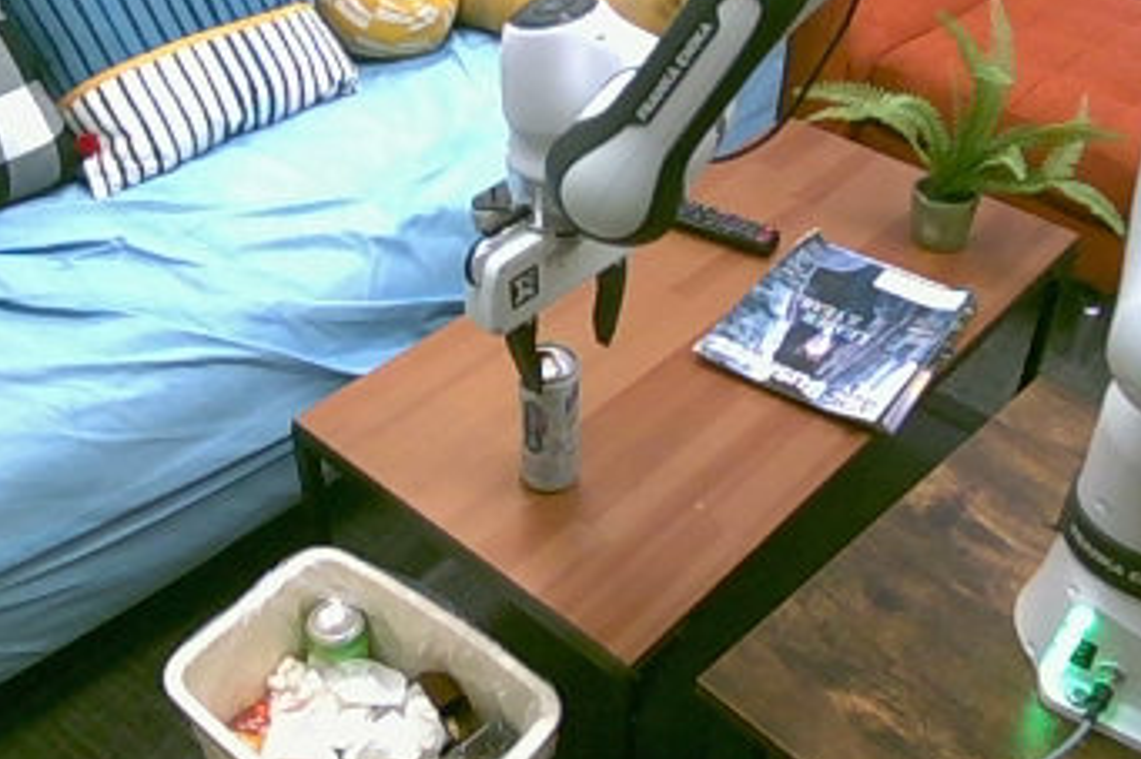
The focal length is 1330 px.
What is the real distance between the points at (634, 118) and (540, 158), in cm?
16.1
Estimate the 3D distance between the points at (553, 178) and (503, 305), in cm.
16.9
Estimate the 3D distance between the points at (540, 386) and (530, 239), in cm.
15.9
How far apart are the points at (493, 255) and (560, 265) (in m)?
0.073
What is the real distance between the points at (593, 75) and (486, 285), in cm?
18.8
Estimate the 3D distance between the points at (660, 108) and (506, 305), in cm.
26.2
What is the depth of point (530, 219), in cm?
105.2
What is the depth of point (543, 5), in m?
0.990
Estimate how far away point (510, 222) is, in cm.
104.2
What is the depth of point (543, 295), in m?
1.088
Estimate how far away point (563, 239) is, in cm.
106.9
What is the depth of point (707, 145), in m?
0.949
